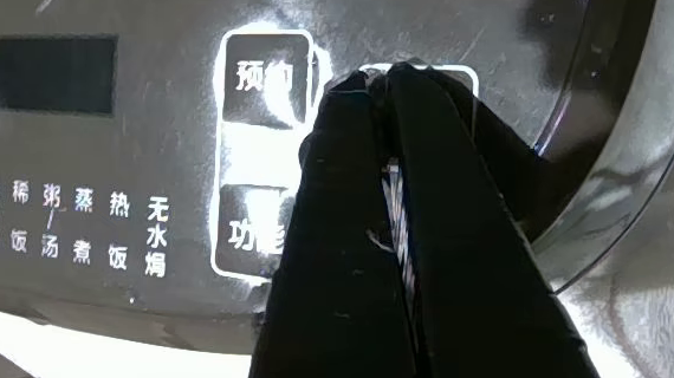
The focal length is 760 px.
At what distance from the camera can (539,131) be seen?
122 millimetres

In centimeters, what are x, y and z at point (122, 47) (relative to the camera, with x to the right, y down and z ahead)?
(-4.4, -2.9, 15.5)

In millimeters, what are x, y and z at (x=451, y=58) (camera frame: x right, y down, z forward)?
(19, -22, 126)

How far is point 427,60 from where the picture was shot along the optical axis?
12.8cm

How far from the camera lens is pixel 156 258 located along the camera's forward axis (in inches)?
6.12

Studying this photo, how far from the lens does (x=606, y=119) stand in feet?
0.390

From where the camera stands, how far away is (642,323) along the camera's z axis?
255 mm

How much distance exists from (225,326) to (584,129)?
0.079 meters

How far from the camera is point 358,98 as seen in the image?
4.94 inches

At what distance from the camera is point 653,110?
125 mm

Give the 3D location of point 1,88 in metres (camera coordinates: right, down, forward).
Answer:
(-0.075, -0.023, 0.169)

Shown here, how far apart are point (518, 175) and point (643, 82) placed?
0.080 ft

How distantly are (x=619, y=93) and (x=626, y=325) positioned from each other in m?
0.162

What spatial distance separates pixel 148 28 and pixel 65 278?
2.23 inches

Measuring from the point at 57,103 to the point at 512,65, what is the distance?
0.097 metres

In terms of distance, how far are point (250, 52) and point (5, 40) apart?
0.063m

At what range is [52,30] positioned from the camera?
16.2 centimetres

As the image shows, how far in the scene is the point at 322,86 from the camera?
137 mm
